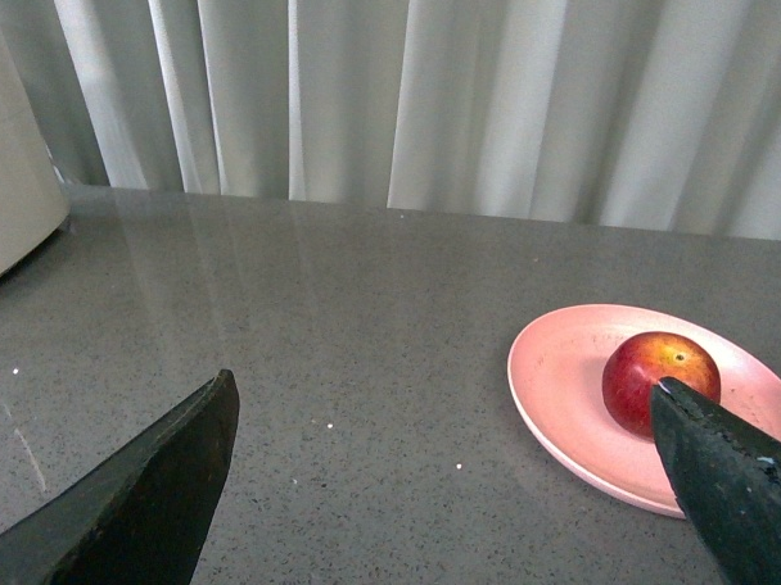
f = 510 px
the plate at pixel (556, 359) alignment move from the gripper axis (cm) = 14.2 to the right, 22.4 down
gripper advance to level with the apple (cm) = 21.9
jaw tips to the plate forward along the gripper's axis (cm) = 29.3
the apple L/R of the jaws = right
